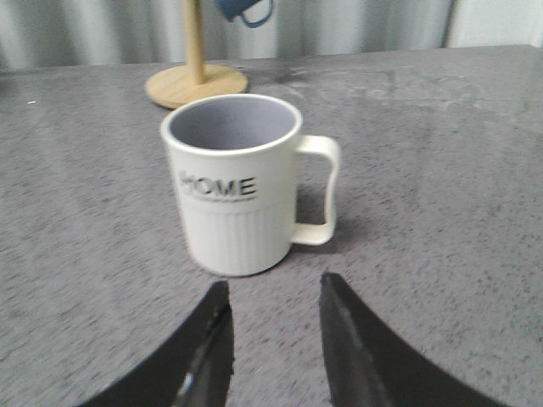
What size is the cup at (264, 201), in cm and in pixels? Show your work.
Real span ≈ 11.9 cm
Opposite edges: (239, 94), (278, 261)
Apparent span = √((278 − 239)² + (261 − 94)²) = 171 px
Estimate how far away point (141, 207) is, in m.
0.348
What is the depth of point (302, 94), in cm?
53.8
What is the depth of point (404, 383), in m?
0.065
